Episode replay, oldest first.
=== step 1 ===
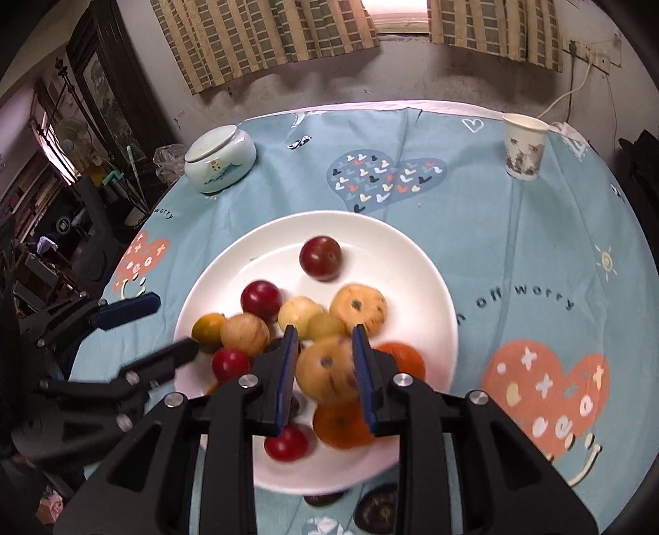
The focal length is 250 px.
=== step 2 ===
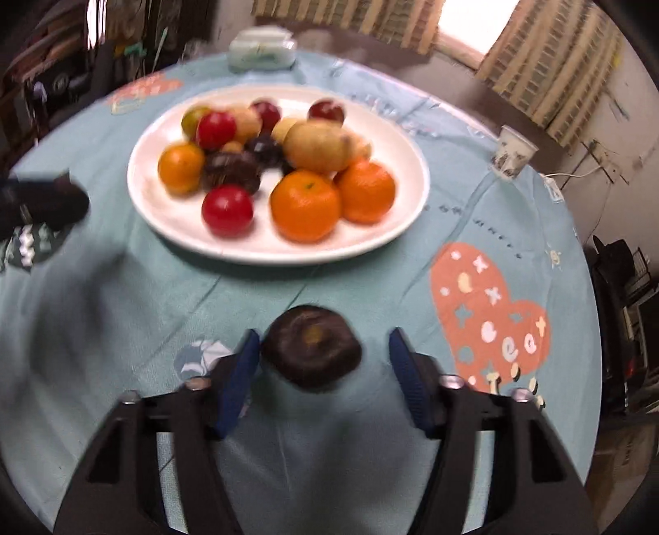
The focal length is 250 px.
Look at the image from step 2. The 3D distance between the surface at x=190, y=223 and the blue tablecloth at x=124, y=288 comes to 63 mm.
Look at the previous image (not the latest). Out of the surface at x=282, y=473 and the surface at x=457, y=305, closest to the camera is the surface at x=282, y=473.
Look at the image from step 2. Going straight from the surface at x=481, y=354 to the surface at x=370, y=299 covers 95 mm.
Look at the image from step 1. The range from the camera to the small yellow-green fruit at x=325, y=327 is 177 mm.
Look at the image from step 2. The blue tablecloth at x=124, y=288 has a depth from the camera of 123 mm.
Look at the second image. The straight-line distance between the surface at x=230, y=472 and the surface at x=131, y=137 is 327 mm.
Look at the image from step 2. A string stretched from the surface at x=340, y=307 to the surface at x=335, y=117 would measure 188 mm.
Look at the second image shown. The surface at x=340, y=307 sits 150 mm from the camera.
